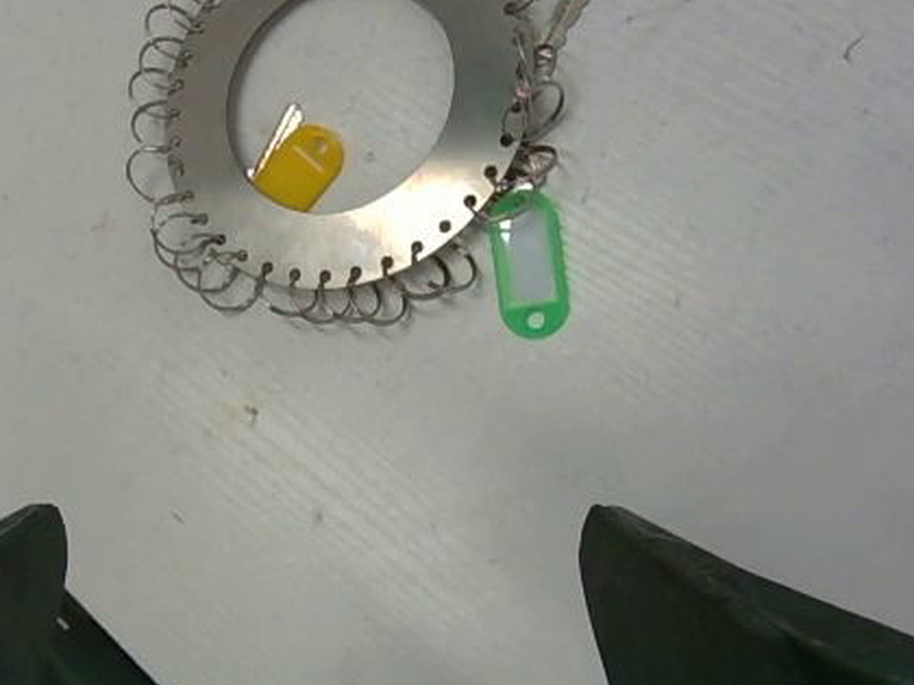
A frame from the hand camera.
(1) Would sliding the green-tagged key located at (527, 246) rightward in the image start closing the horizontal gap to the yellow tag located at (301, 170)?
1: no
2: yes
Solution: 1
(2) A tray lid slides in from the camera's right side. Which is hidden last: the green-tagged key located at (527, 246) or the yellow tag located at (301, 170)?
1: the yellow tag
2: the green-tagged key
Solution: 1
